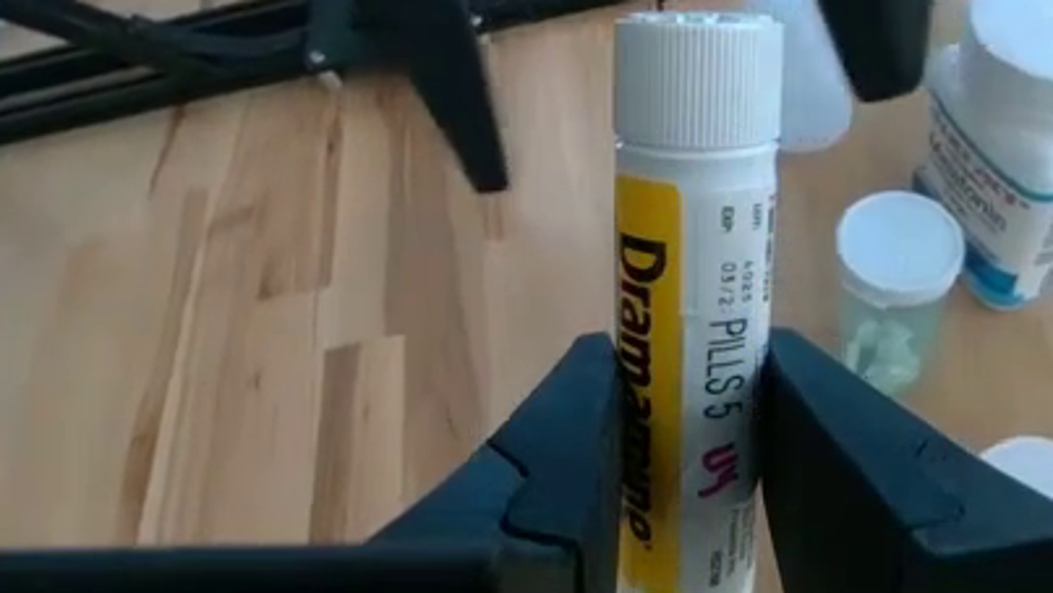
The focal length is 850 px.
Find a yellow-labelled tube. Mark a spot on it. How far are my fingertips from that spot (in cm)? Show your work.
Where the fingertips would meet: pixel (690, 366), depth ≈ 10.9 cm
Yellow-labelled tube: pixel (691, 361), depth ≈ 9.3 cm
Ahead = object depth - fingertip depth = 9.3 - 10.9 = -1.6 cm
Right of the fingertips ≈ -0.2 cm
Down from the fingertips ≈ -0.3 cm
Straight-line distance = sqrt(ahead^2 + right^2 + down^2) = sqrt((-1.6)^2 + (-0.2)^2 + (-0.3)^2) = 1.6 cm
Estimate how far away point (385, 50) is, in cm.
56.1
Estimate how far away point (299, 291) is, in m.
0.471
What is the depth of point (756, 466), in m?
0.097
